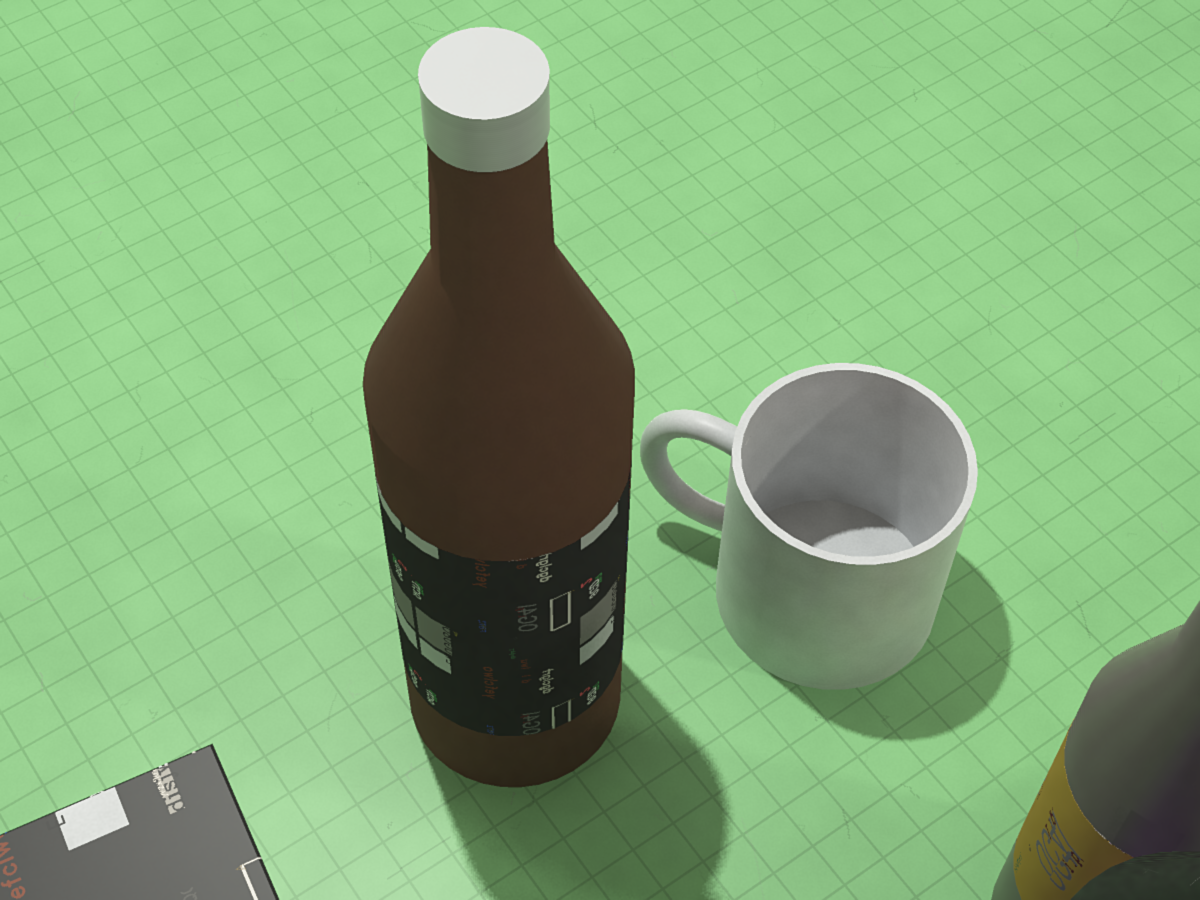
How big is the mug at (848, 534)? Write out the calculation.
Real span ≈ 11.4 cm
Edges: (771, 385), (912, 657)
Span in pixels = √((912 - 771)² + (657 - 385)²) = 306 px
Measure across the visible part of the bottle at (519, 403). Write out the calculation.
Real span ≈ 7.4 cm
Edges: (368, 426), (634, 387)
Span in pixels = √((634 - 368)² + (426 - 387)²) = 269 px
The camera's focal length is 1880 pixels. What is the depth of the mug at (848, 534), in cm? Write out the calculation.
Depth = focal length × real span / span in pixels = 1880 × 11.4 / 306 = 70.0 cm
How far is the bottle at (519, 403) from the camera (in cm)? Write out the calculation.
Depth = focal length × real span / span in pixels = 1880 × 7.4 / 269 = 51.7 cm
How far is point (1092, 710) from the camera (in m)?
0.52
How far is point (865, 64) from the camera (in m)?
0.86
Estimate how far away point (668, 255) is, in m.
0.80
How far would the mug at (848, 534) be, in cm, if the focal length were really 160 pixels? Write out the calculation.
Depth = focal length × real span / span in pixels = 160 × 11.4 / 306 = 6.0 cm
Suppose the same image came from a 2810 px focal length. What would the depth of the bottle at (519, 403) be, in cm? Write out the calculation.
Depth = focal length × real span / span in pixels = 2810 × 7.4 / 269 = 77.3 cm
